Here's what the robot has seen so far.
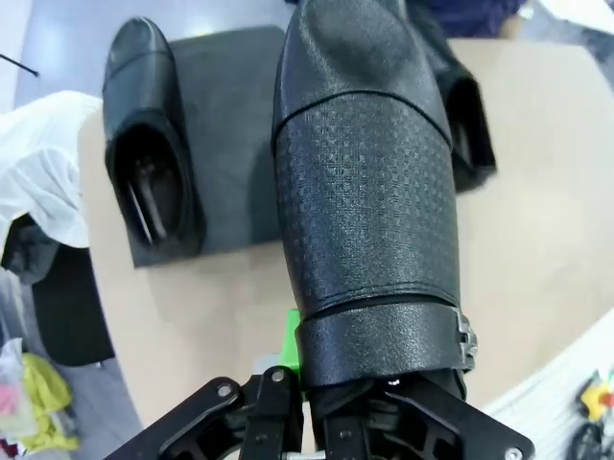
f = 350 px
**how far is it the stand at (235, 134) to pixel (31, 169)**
approximately 627mm

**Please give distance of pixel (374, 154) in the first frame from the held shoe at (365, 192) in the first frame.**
approximately 13mm

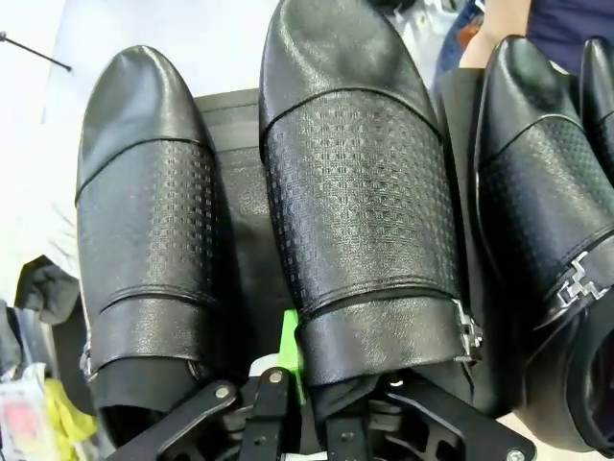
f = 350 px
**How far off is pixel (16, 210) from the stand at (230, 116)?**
approximately 601mm

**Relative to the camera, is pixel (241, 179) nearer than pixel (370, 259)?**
no

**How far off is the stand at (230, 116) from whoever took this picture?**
approximately 183mm

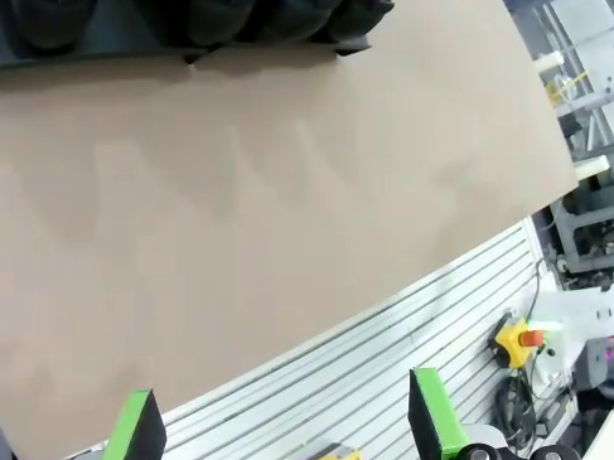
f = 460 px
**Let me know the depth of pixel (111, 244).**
approximately 397mm

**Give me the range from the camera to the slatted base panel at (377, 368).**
approximately 707mm

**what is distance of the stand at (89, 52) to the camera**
approximately 356mm

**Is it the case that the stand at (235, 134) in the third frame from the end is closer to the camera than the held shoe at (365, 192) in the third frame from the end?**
no

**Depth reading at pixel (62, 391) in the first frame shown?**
approximately 1057mm

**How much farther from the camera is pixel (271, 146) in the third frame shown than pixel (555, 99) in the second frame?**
359mm

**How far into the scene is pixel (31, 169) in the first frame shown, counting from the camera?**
approximately 617mm

